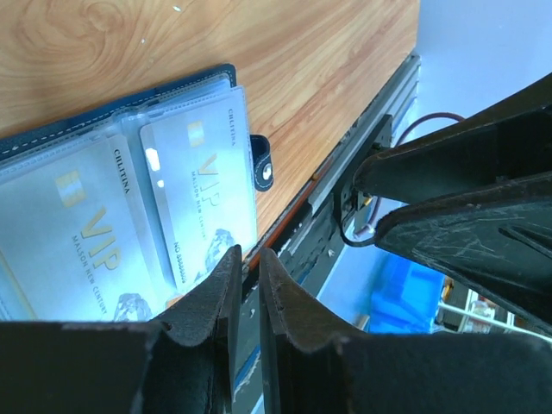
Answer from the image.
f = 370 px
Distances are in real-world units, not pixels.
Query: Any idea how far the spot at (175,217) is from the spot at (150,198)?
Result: ~20 millimetres
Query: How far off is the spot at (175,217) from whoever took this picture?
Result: ~172 millimetres
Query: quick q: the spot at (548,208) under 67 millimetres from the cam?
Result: no
